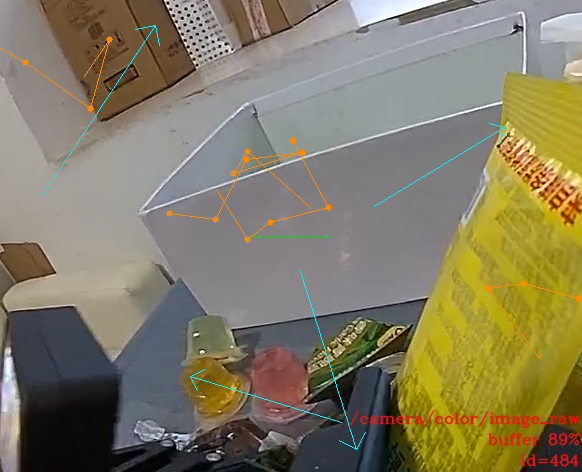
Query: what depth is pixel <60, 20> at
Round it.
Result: 101cm, roughly.
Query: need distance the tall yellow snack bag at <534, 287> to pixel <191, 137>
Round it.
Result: Approximately 78cm.
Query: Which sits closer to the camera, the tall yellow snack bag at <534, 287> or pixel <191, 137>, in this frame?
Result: The tall yellow snack bag at <534, 287> sits closer.
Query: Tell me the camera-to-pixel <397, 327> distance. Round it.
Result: Roughly 29cm from the viewpoint.
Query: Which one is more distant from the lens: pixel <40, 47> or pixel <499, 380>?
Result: Pixel <40, 47> is deeper.
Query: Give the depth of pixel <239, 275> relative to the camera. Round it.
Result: I'd say 40cm.
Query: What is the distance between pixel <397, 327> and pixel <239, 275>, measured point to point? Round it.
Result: It comes to 14cm.
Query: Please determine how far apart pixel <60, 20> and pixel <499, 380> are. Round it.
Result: I get 116cm.
